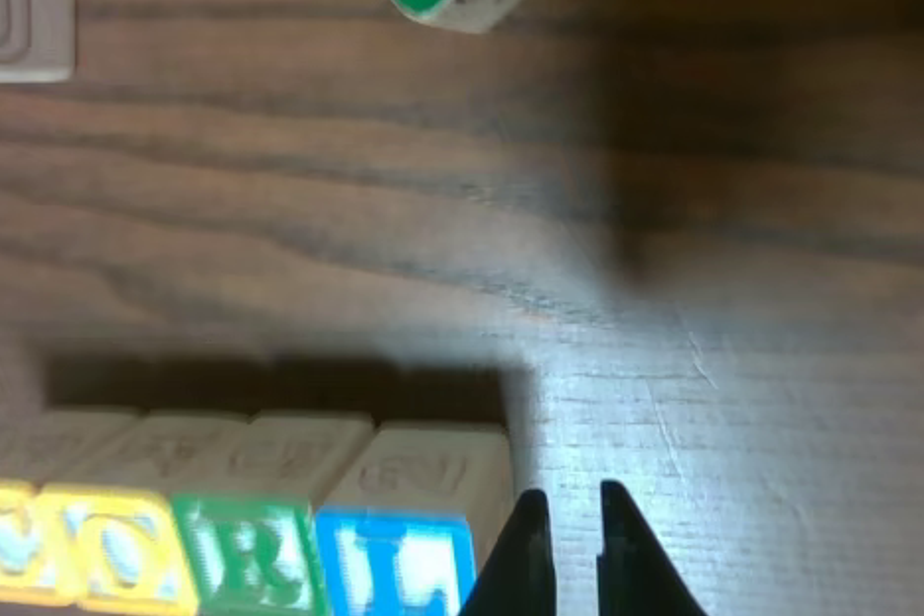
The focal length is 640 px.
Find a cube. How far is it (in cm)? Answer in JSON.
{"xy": [4, 555], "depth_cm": 13.4}
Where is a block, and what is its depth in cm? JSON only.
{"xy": [251, 488], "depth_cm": 12.2}
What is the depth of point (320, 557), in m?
0.120
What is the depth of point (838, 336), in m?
0.118
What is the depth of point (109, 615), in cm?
18.2
